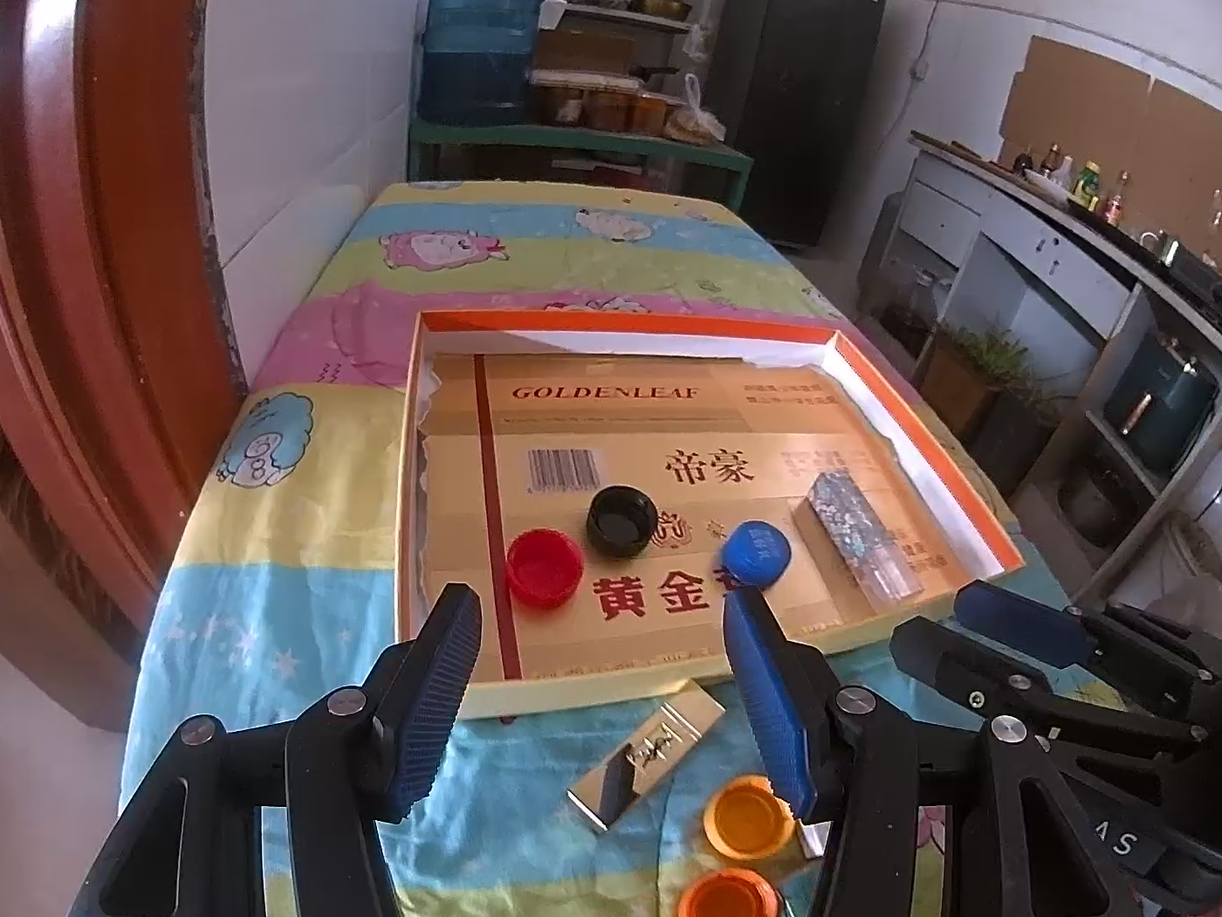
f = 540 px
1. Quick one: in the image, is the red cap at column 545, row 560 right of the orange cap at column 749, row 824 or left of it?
Left.
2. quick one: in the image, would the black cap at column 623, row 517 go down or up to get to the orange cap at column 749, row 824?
Down.
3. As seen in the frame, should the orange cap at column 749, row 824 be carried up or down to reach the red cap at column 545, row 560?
Up.
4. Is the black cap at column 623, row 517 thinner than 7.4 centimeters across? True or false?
True.
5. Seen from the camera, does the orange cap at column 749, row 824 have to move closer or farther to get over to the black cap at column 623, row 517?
Farther.
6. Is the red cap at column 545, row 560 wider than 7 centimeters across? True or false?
False.
